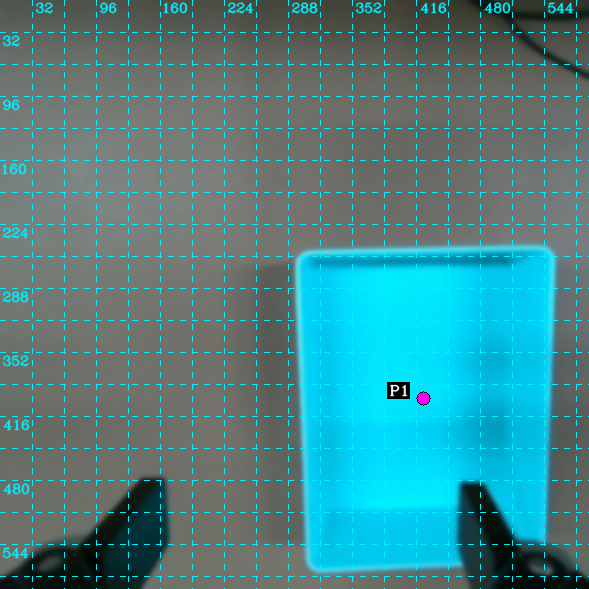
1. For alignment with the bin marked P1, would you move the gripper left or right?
right
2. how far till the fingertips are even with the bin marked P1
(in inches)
15.5 inches
